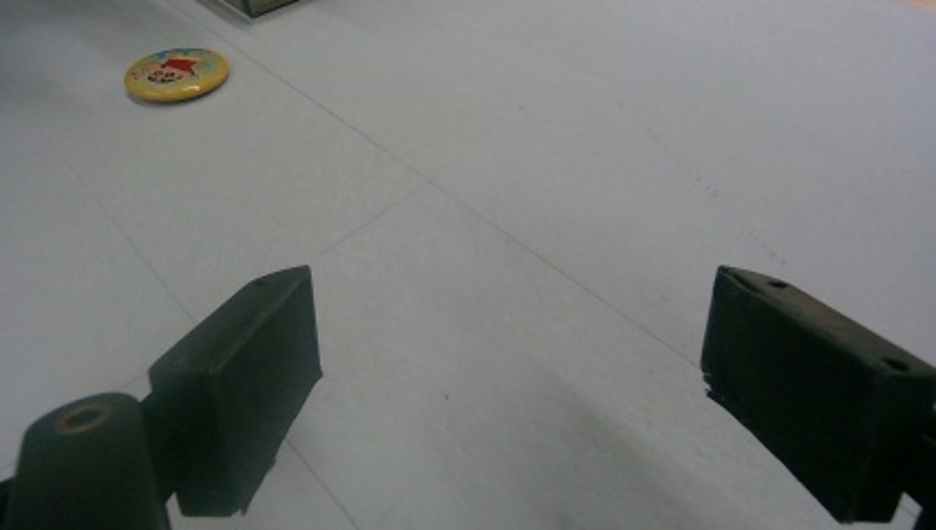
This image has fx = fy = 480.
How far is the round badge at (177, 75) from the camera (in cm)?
20.7
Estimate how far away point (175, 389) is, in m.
0.061
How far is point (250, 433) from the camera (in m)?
0.069
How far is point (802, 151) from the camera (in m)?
0.202
